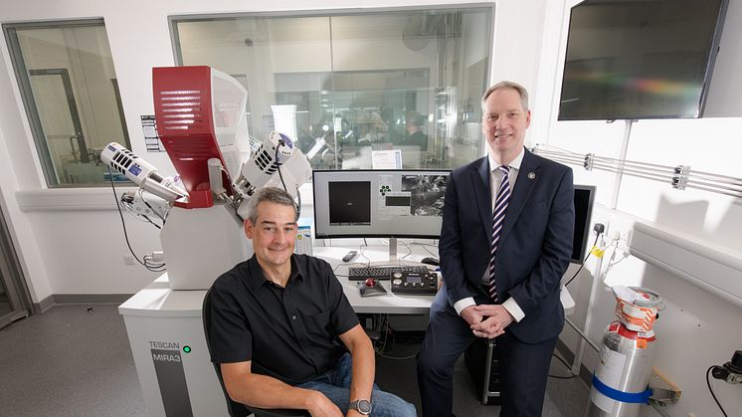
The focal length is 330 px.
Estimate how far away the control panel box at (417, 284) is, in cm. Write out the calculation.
Edges: (390, 283), (438, 283)
Physical span ≈ 23.8 cm
Span in the image = 438 - 390 = 48 px
Depth = focal length * physical span / span in the image = 330 * 23.8 / 48 = 163.6 cm
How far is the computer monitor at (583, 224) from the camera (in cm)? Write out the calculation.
Edges: (586, 185), (580, 264)
Physical span ≈ 36.7 cm
Span in the image = sqrt((586 - 580)^2 + (264 - 185)^2) = 79 px
Depth = focal length * physical span / span in the image = 330 * 36.7 / 79 = 153.3 cm
